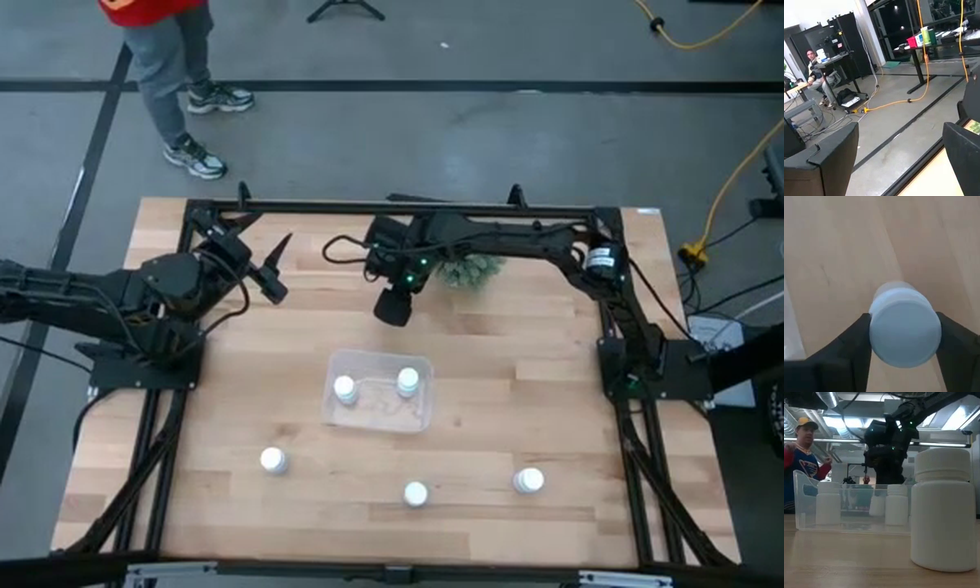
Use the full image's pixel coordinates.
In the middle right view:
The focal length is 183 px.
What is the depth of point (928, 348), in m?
0.09
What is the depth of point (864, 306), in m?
0.18
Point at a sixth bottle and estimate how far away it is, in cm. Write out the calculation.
Pixel: (903, 330)
Endpoints: (869, 325), (940, 322)
Apparent span = √((940 − 869)² + (325 − 322)²) = 71 px
Actual span ≈ 3.4 cm
Distance from the camera = focal length × actual span / apparent span = 183 × 3.4 / 71 = 8.8 cm
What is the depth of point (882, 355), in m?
0.09
